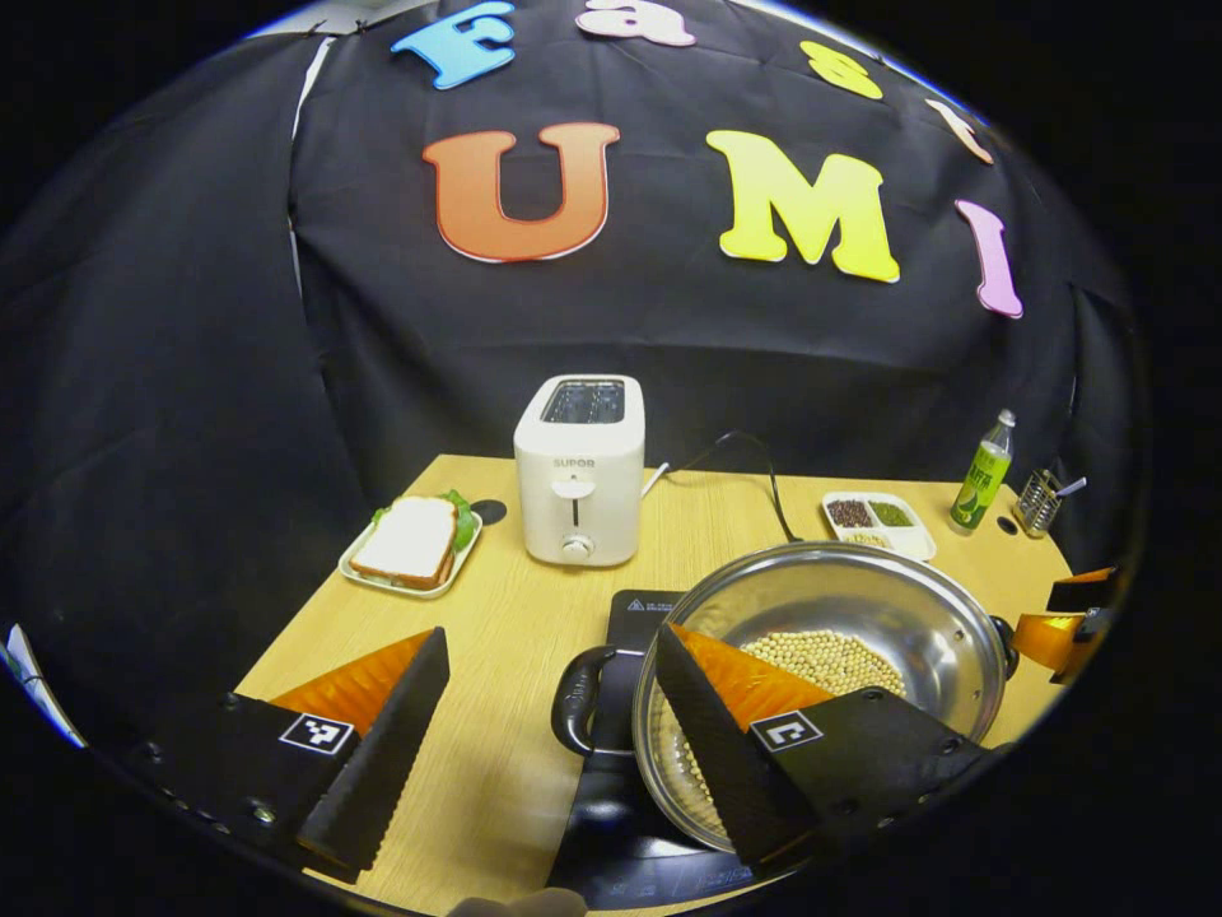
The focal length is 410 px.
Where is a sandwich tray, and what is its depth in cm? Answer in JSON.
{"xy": [410, 541], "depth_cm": 36.8}
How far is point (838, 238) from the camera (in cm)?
41.9
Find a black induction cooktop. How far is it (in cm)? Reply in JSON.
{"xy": [639, 609], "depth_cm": 28.7}
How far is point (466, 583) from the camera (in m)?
0.368
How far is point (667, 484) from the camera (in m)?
0.526
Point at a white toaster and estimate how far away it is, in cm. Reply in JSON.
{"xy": [578, 469], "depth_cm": 32.2}
